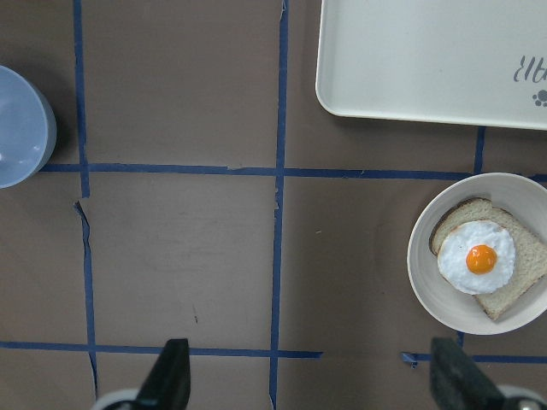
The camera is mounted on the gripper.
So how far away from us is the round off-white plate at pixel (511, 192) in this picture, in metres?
approx. 0.473 m
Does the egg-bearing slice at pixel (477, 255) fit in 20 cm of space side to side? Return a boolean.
true
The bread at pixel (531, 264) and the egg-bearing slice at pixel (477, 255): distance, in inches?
approx. 2.9 in
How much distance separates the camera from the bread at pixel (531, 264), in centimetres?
approx. 47.7 cm
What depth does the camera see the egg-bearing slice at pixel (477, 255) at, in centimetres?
approx. 46.5 cm
